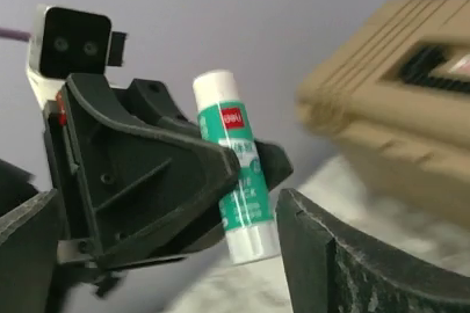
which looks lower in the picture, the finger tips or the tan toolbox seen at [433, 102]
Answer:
The finger tips.
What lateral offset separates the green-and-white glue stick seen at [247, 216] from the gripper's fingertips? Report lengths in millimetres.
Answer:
28 millimetres right.
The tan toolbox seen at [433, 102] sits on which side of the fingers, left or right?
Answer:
Right.
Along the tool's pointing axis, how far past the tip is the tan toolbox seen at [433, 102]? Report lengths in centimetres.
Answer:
22.7 centimetres.
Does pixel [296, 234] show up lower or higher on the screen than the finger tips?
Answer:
Lower.
